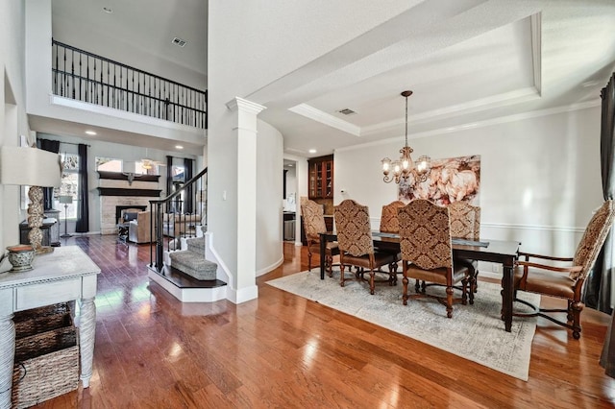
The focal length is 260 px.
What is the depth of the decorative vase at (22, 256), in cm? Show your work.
Endpoints: (7, 254), (35, 254)
Real span ≈ 17.2 cm
Apparent span = 35 - 7 = 28 px
Depth = focal length * real span / apparent span = 260 * 17.2 / 28 = 159.7 cm
